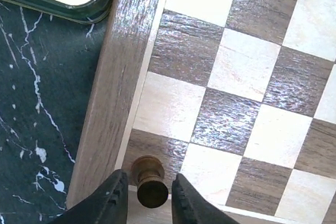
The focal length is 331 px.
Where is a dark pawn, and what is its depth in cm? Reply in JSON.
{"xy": [151, 192], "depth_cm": 14.4}
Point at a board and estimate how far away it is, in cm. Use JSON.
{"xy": [114, 99], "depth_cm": 16.2}
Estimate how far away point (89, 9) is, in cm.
12.7
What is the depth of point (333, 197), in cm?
18.8
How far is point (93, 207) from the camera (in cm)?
9.9
